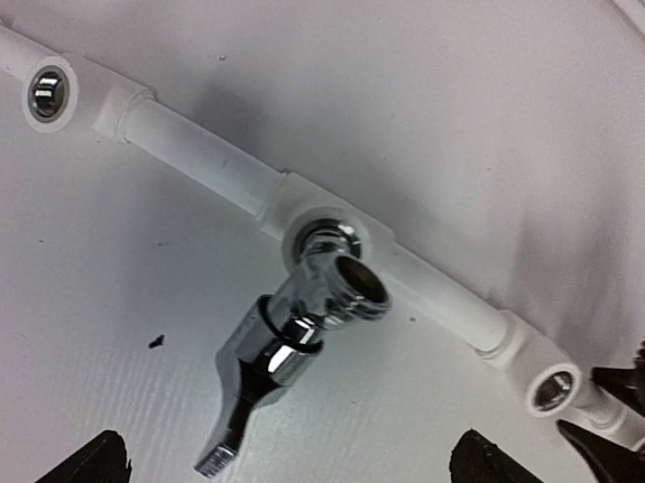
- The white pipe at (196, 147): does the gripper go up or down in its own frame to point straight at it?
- Up.
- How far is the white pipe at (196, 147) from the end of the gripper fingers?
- 0.144 m.
